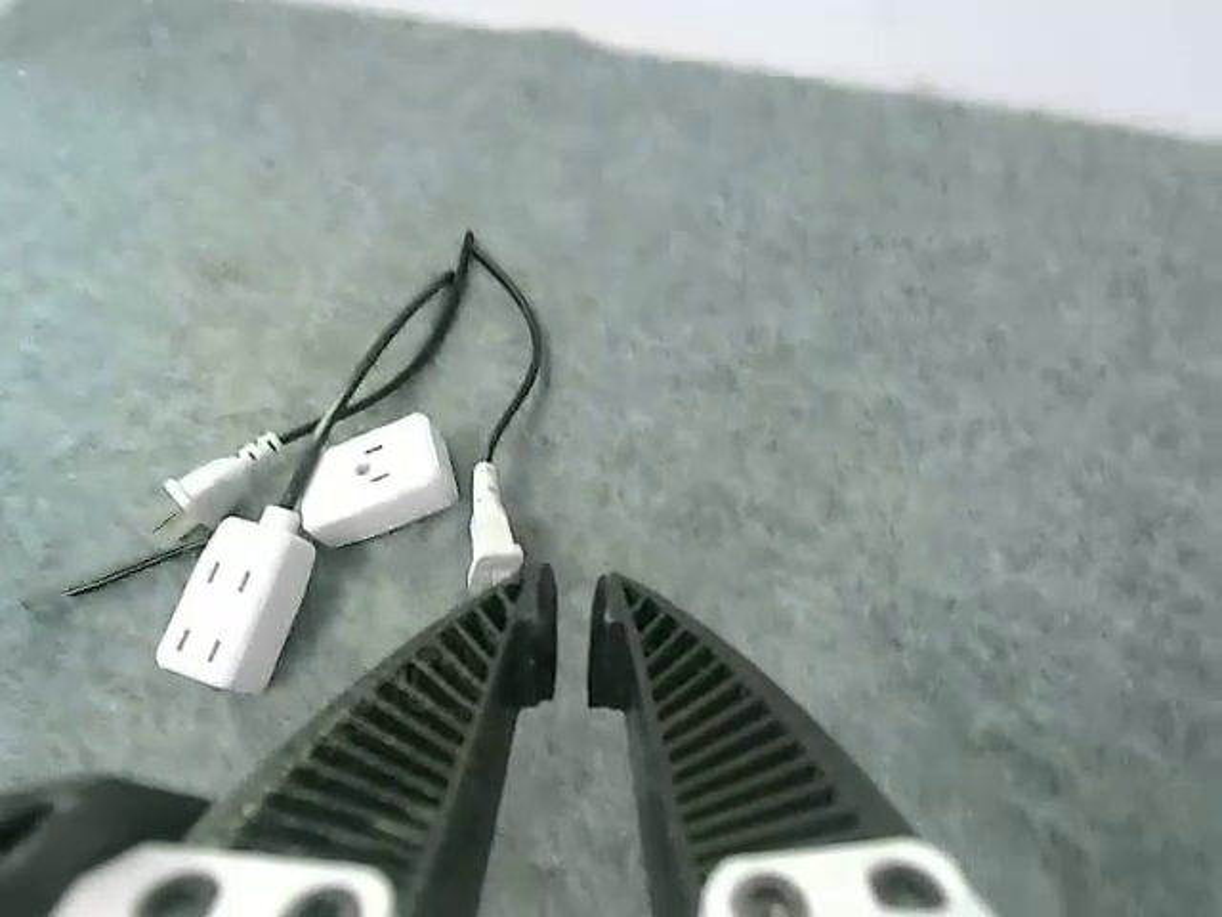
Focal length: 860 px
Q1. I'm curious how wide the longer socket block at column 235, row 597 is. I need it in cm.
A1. 3.3 centimeters

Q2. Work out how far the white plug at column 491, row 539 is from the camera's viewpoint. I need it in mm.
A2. 269 millimeters

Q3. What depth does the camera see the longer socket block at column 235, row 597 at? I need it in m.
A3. 0.262 meters

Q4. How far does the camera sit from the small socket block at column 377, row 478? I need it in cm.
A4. 28.6 centimeters

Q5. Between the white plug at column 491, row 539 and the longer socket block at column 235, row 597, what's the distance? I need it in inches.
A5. 3.1 inches

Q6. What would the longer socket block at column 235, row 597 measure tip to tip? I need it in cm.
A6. 5.8 centimeters

